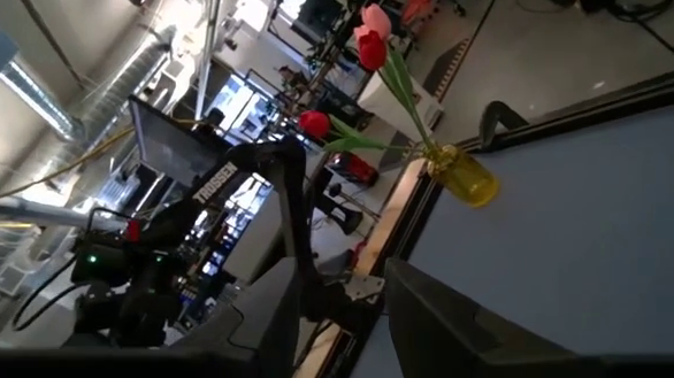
Prompt: How far from the camera would you say the red tulip located at <370, 45> is?
Response: 0.457 metres

Prompt: quick check: the red tulip located at <370, 45> left or right of the tool tip
Response: right

Prompt: The red tulip located at <370, 45> - up or down from the gripper's centerline in the wrist image?
Response: up

